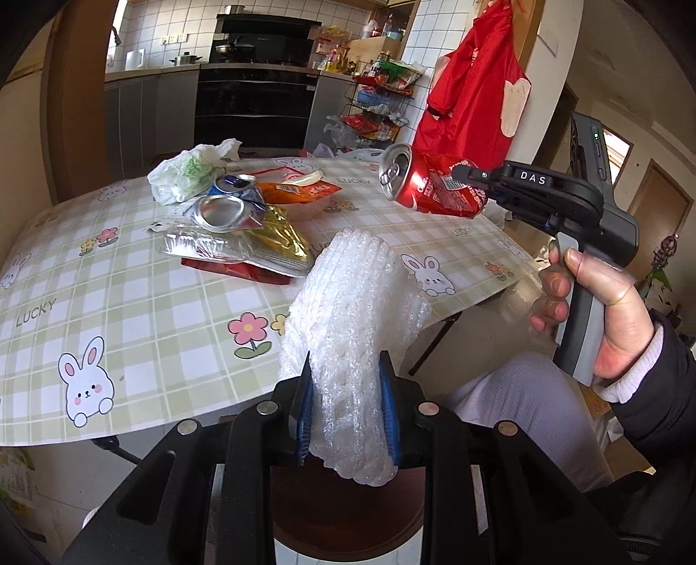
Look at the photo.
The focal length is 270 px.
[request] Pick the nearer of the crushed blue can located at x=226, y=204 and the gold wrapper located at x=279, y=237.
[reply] crushed blue can
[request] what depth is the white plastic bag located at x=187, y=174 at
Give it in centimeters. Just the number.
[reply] 30.8
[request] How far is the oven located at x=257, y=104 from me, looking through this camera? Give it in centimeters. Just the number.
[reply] 158.6
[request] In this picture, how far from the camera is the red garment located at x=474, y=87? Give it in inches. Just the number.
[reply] 26.7
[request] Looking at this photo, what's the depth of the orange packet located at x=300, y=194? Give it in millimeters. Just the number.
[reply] 389
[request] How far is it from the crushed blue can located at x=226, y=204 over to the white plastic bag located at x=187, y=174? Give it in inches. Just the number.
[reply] 6.2
